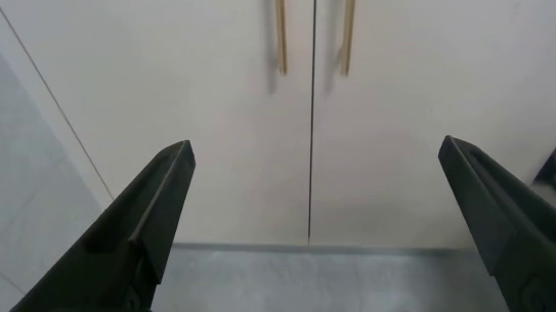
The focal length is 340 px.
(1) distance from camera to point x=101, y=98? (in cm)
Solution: Around 51cm.
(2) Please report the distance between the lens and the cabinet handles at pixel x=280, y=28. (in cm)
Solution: 40cm, roughly.
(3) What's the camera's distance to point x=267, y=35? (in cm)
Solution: The depth is 42cm.
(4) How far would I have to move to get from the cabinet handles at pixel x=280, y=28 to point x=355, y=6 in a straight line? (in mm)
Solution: They're about 90mm apart.
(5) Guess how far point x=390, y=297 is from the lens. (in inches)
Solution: It's about 29in away.
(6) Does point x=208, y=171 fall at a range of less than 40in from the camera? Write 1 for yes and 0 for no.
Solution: 1
